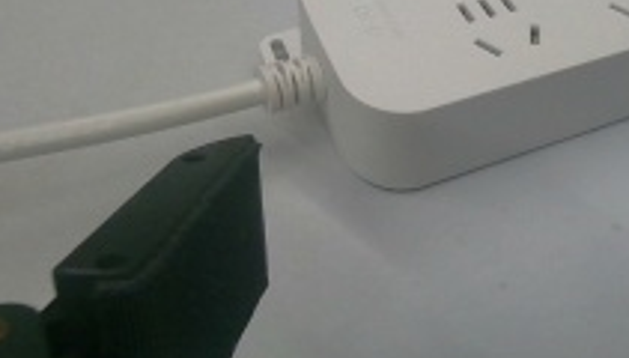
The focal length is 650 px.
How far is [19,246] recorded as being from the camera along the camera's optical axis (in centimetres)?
17.2

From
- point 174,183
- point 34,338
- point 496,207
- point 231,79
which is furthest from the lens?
point 231,79

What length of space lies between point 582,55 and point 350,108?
0.197ft

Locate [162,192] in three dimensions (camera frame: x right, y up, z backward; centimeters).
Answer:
(-1.8, -0.1, -8.4)

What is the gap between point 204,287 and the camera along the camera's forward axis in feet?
0.263

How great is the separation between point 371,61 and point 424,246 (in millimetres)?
48

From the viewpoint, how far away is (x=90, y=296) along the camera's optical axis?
6.8 cm

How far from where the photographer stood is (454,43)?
0.520 ft

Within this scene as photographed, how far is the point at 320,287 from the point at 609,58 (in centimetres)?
9.2

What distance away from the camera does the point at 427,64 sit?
0.155m

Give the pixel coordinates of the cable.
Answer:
[22, 144]

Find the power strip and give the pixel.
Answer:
(612, 4)

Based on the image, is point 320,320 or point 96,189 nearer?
point 320,320

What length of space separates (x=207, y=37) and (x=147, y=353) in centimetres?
15.7

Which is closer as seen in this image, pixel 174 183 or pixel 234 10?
pixel 174 183

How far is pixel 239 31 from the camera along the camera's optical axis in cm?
21.4

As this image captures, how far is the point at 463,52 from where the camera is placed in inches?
6.15

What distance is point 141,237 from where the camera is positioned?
0.075 m

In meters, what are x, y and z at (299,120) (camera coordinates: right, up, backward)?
(-0.004, 0.017, -0.189)
